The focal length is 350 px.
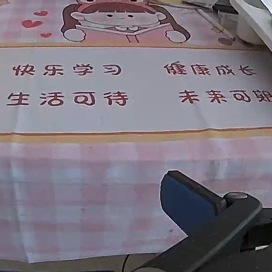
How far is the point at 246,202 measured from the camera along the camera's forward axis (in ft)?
0.30

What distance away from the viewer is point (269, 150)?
0.36 m

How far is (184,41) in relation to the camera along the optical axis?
534mm

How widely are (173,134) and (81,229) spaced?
0.460 feet

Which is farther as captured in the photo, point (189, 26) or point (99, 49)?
point (189, 26)

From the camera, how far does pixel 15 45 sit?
0.46 meters

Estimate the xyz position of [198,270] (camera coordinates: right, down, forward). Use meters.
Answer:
(0.013, 0.026, 0.067)

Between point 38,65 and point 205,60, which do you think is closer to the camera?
point 38,65

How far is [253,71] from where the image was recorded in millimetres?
485

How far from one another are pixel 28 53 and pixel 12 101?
0.11 metres

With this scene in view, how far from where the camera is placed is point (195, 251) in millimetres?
71

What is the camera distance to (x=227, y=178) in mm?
360

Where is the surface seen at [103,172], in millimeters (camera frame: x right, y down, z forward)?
(-30, 34, 331)

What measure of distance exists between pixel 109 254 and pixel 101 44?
0.28m

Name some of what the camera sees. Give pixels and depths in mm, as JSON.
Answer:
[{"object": "cartoon desk mat", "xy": [119, 91], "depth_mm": 408}]

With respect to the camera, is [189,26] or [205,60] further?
[189,26]

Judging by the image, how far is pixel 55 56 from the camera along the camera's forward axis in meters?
0.45

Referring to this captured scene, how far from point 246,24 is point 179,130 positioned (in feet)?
0.91
